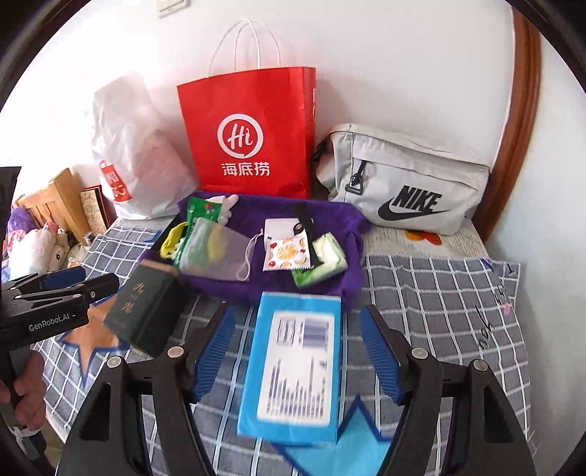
What's the distance to the white plastic bag near [135, 153] from the camera position in centimeters? Leave out the unit. 31
What depth would a depth sensor at the camera report for the purple towel near [340, 219] in centimeters? Leave out the unit. 39
In this photo, does the blue pack near [293, 369] lie less than 42 centimeters from the point the shot was taken from? yes
Along the viewing direction, how far away is the white sponge near [278, 229] in centimeters? Leave out the unit. 36
Give the depth of the red paper bag near [253, 135] relative to the camera. Give it in centimeters. Leave out the unit. 34
Is the pale green pack near [323, 259] nearer the camera than the grey Nike bag near [403, 190], or is it the reverse? pale green pack
